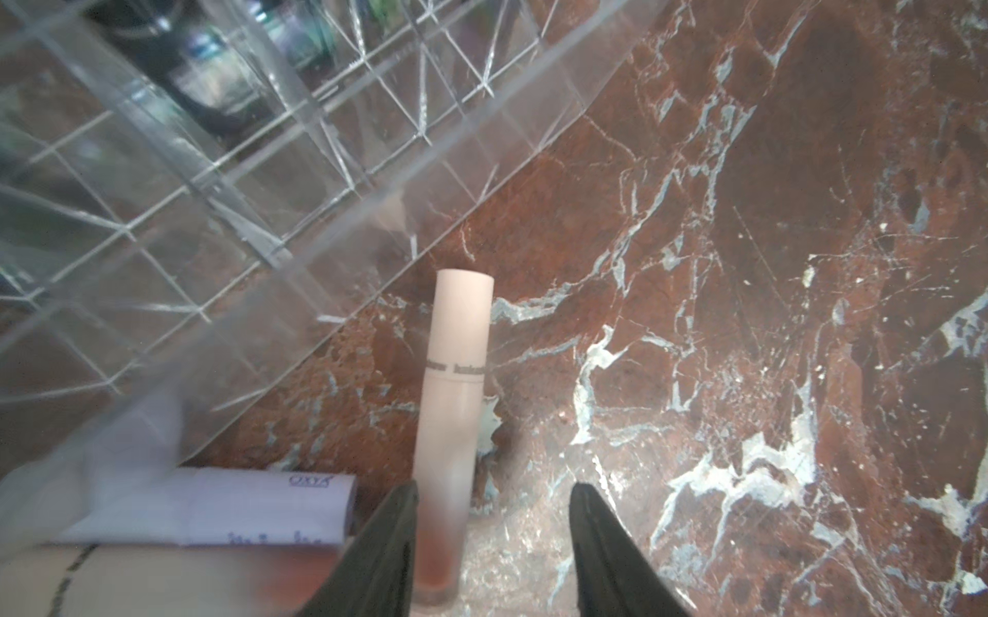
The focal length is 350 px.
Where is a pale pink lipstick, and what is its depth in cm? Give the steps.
Position in the image: (454, 385)
Edges: (416, 433), (478, 441)
Size in pixels = √((478 − 416)² + (441 − 433)²) = 63 px
Real size ≈ 1.9 cm
Depth = focal length × real size / size in pixels = 350 × 1.9 / 63 = 10.6 cm
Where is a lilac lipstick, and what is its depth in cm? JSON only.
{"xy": [256, 505], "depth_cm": 9.0}
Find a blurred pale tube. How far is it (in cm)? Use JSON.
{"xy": [160, 581], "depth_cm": 8.6}
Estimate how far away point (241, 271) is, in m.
0.105
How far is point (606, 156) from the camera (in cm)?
13.6
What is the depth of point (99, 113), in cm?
10.0
